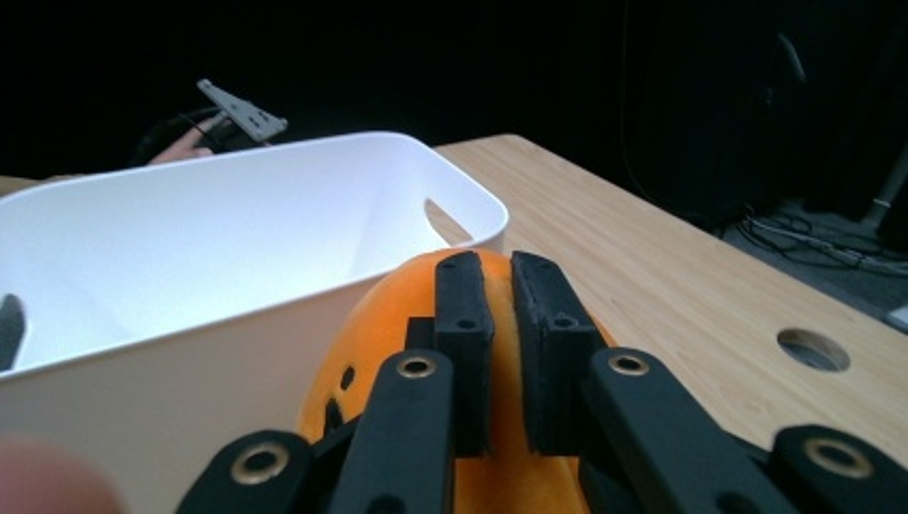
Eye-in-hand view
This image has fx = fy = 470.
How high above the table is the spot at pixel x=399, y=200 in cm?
It's 10.1 centimeters up.
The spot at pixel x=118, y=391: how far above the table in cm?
It's 13.3 centimeters up.
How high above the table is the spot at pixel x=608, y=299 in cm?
It's 0.0 centimeters up.
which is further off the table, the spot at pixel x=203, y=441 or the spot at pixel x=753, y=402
It's the spot at pixel x=203, y=441.
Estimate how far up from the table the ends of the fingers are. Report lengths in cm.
The tips are 20.3 centimeters up.
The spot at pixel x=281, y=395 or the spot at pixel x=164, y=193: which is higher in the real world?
It's the spot at pixel x=164, y=193.
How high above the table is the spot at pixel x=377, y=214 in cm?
Its height is 8.6 centimeters.
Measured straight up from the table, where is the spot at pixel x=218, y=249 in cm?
It's 8.5 centimeters up.
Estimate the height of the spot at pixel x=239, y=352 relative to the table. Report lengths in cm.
It's 13.3 centimeters up.
